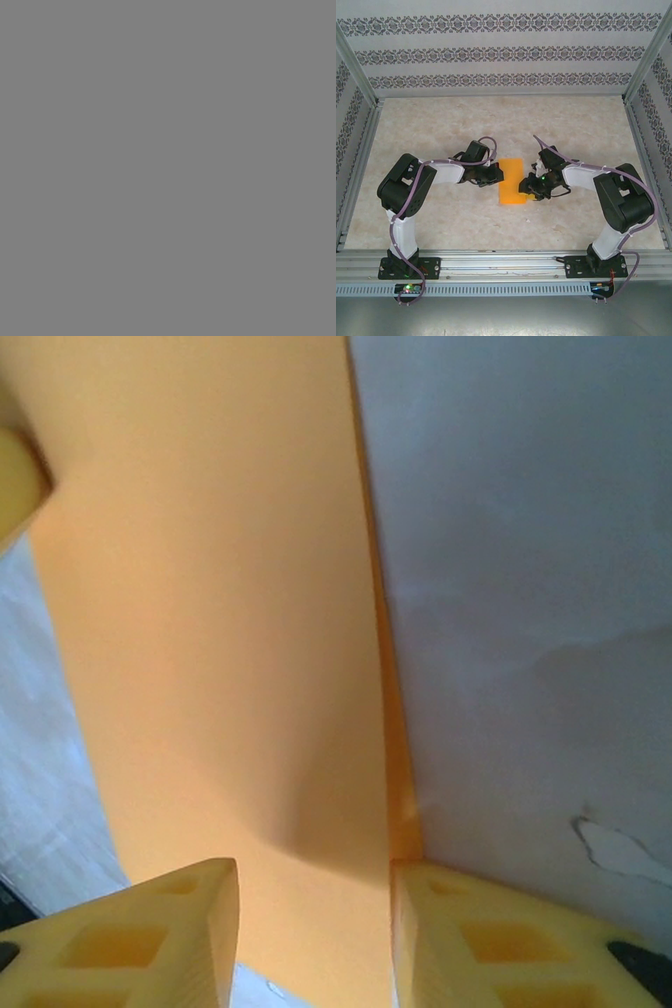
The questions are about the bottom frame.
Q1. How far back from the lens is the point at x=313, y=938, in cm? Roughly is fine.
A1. From the viewpoint of this photo, the point at x=313, y=938 is 12 centimeters away.

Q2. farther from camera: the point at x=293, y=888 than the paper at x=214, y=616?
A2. Yes.

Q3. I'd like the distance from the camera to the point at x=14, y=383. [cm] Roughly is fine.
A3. The range from the camera to the point at x=14, y=383 is 10 centimeters.

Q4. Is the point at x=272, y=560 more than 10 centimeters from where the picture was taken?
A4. No.

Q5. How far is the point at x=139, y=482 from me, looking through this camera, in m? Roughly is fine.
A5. The point at x=139, y=482 lies at roughly 0.09 meters from the camera.

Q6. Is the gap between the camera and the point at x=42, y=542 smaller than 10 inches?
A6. Yes.

